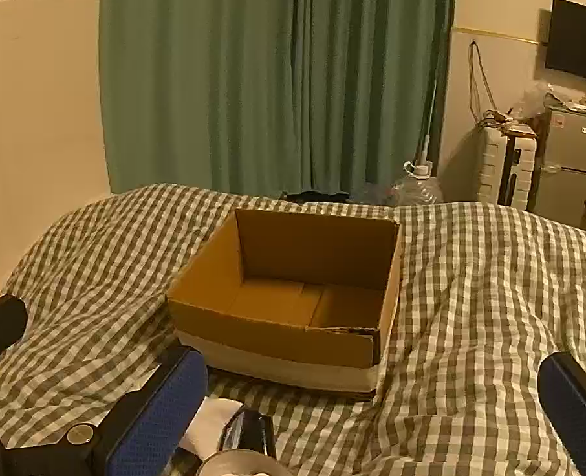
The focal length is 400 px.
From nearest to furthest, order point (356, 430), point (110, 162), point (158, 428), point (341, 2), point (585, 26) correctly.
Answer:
point (158, 428) → point (356, 430) → point (110, 162) → point (585, 26) → point (341, 2)

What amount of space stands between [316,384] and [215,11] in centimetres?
150.7

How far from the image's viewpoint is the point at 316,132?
8.003ft

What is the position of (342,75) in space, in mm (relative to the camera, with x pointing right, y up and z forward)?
(269, 975, 2256)

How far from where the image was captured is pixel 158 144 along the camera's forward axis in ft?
4.300

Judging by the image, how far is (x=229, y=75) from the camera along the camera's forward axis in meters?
1.626

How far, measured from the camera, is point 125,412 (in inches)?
3.11

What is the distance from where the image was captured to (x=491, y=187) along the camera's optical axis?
1.775m

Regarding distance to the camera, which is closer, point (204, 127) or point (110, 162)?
point (110, 162)

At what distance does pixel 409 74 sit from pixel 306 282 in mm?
1994

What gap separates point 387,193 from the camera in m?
2.098

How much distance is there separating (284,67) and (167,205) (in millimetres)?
1831

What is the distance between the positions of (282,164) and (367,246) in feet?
6.465

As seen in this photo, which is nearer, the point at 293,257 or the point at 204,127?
the point at 293,257

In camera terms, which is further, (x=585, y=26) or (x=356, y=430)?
(x=585, y=26)

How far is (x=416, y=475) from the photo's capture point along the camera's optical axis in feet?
0.731

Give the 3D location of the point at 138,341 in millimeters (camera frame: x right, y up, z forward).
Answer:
(-186, -118, 435)

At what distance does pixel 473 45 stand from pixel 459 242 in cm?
191.7

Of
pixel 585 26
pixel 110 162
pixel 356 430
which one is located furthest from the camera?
pixel 585 26

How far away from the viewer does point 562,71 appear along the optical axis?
1.715 metres

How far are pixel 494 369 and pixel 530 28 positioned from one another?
221.0 centimetres

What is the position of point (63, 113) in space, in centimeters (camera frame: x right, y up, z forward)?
(-56.5, 28.6, 81.0)

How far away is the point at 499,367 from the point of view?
1.027 feet
